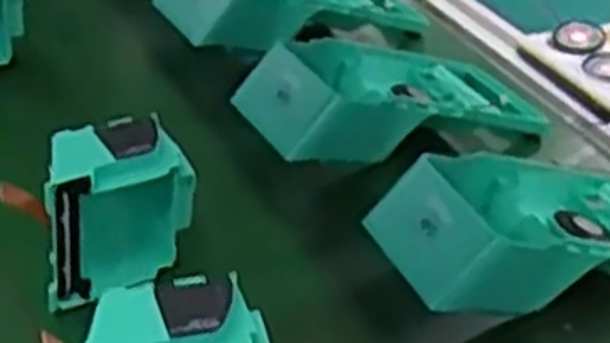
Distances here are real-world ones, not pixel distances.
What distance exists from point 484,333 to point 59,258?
0.671 ft

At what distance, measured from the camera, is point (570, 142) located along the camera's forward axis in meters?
0.70

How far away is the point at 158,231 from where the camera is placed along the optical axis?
52.4cm

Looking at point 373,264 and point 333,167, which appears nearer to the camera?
point 373,264

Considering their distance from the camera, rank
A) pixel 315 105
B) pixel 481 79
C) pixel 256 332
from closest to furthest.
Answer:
pixel 256 332, pixel 315 105, pixel 481 79

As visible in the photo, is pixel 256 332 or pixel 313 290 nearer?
pixel 256 332

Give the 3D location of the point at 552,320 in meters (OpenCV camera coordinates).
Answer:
(0.120, 0.073, 0.537)

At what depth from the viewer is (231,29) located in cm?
71.9

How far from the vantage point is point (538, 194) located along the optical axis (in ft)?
1.92

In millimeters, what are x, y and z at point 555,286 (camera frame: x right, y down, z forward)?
(119, 55, 526)

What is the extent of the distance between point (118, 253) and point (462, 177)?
185 mm

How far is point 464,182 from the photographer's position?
57.3 centimetres

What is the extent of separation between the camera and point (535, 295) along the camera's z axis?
523mm

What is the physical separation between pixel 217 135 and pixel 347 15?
0.485 ft

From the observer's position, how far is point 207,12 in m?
0.71

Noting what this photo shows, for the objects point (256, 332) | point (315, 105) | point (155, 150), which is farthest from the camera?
point (315, 105)

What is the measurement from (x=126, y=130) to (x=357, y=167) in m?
0.17

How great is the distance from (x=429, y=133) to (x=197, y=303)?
0.27 metres

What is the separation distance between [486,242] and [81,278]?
0.19 metres

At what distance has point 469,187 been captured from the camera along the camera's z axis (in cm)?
57.4

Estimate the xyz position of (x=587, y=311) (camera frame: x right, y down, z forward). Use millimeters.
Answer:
(140, 70, 550)

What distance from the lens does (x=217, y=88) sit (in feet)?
2.25
